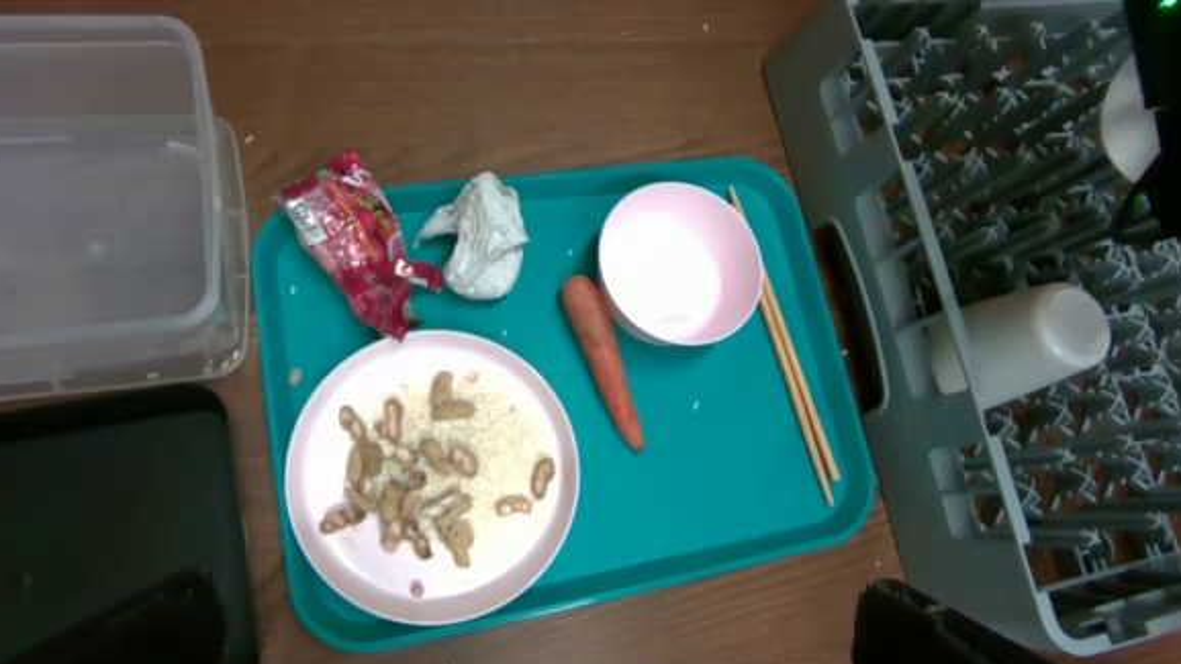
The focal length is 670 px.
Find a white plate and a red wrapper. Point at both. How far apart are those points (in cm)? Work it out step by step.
White plate: pixel (368, 575), depth ≈ 42.0 cm
Red wrapper: pixel (332, 203), depth ≈ 43.8 cm
Offset across the image ≈ 24.2 cm
Depth offset = 43.8 - 42.0 = 1.8 cm
Straight-line distance = √(offset across the image² + depth offset²) = √(24.2² + 1.8²) = 24.3 cm
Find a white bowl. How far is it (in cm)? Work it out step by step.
Location: (683, 274)
Opposite edges: (599, 263), (761, 263)
Apparent size = 761 - 599 = 162 px
Actual size ≈ 11.7 cm
Distance from the camera = focal length × actual size / apparent size = 670 × 11.7 / 162 = 48.4 cm
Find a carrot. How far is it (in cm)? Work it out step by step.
Location: (583, 297)
Opposite edges: (573, 276), (643, 442)
Apparent size = √((643 - 573)² + (442 - 276)²) = 180 px
Actual size ≈ 12.5 cm
Distance from the camera = focal length × actual size / apparent size = 670 × 12.5 / 180 = 46.5 cm
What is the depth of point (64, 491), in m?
0.402
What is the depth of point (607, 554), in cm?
45.3
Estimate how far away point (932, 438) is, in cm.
45.3
